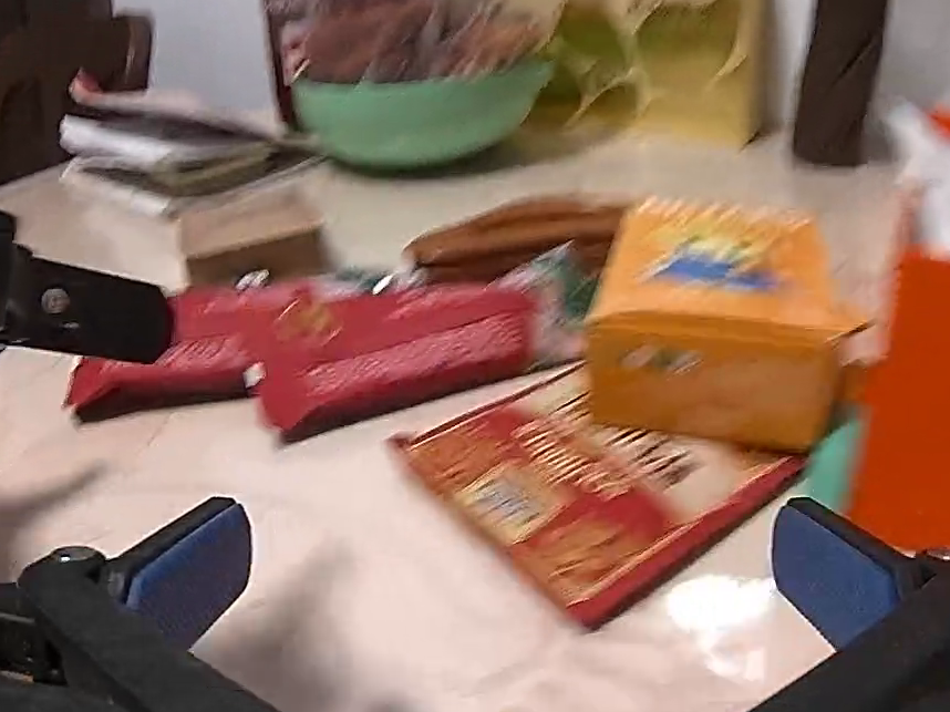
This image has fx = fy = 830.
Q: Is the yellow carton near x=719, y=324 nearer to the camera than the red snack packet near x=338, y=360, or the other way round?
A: the yellow carton
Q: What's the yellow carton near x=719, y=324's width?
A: 7.8 centimeters
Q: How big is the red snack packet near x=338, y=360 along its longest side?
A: 11.4 centimeters
